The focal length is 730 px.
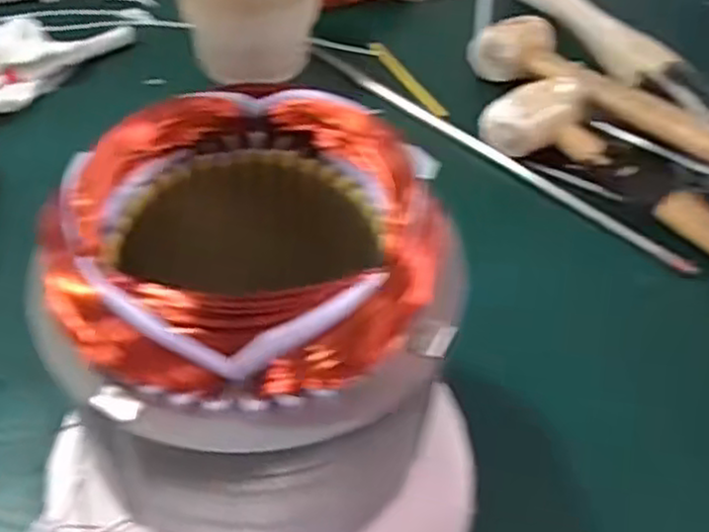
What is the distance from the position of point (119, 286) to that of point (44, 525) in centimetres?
17.7

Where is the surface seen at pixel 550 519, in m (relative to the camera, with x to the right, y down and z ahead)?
(0.103, 0.134, 0.405)

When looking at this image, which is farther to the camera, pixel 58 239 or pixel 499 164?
pixel 499 164

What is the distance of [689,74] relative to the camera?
0.56 m

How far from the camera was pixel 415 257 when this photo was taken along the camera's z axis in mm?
241

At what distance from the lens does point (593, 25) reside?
0.62 meters

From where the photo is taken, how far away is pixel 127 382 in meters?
0.23

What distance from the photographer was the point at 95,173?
0.25 metres

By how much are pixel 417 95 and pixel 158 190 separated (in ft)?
1.12

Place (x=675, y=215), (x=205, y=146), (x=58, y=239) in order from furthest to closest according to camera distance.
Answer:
(x=675, y=215), (x=205, y=146), (x=58, y=239)

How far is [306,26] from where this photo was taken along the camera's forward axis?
22.58 inches

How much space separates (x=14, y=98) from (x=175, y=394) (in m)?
0.41

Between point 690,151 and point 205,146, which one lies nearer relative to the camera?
point 205,146

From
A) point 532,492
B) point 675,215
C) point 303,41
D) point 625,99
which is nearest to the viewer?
point 532,492

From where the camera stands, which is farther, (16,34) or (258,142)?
(16,34)

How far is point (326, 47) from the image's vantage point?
617mm

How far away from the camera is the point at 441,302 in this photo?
9.98 inches

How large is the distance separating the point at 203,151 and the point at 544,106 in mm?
289

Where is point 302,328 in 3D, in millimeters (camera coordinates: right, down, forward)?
(-16, 18, 214)

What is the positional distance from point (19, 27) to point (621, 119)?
0.47m

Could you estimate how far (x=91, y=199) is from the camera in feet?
0.81

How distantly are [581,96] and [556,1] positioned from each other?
0.15m

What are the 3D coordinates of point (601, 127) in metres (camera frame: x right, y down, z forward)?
(0.178, -0.102, 0.544)
